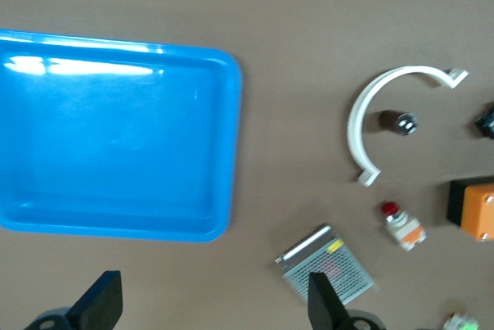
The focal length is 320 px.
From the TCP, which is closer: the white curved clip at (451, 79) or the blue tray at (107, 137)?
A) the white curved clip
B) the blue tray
B)
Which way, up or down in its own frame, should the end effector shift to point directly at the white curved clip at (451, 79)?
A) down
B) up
B)
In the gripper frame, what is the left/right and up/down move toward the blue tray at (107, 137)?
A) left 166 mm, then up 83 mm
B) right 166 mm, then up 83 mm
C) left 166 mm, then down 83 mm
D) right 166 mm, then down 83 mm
A)
